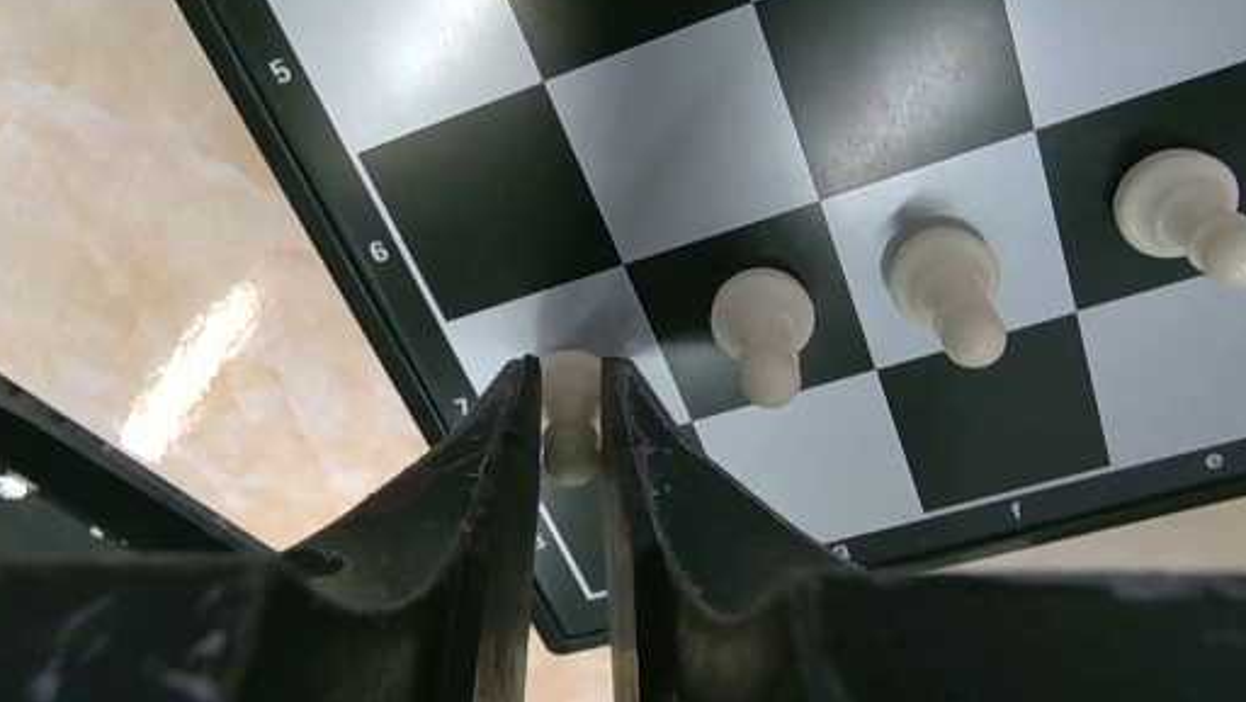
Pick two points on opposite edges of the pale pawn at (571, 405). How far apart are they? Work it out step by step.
True span ≈ 2.2 cm
Edges: (571, 351), (571, 487)
Span in the image = 487 - 351 = 136 px
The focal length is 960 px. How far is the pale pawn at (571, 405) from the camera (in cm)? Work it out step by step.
Depth = focal length * true span / span in the image = 960 * 2.2 / 136 = 15.5 cm
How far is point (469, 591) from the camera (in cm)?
6.7
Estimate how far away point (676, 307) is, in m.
0.152
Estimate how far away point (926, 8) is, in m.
0.129
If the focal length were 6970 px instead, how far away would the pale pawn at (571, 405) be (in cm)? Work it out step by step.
Depth = focal length * true span / span in the image = 6970 * 2.2 / 136 = 112.8 cm
